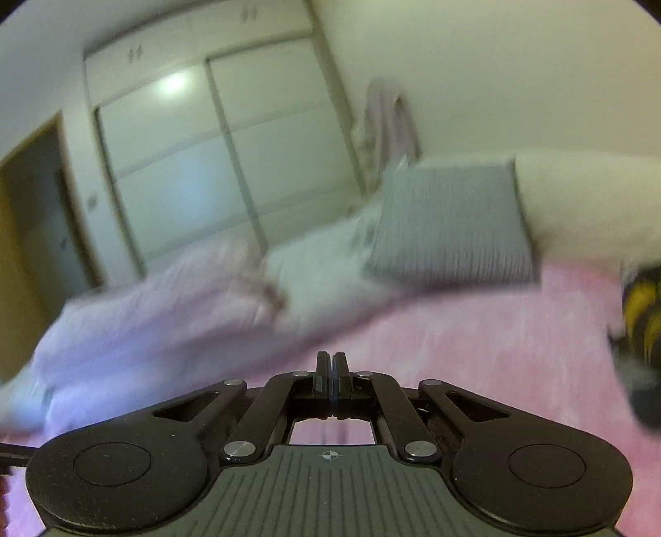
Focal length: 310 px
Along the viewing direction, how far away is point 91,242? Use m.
~1.80m

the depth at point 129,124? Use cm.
~168cm

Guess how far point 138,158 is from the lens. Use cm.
~178cm

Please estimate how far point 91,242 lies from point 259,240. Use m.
~1.37m

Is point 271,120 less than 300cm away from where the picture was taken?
yes

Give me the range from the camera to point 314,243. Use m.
~1.04m

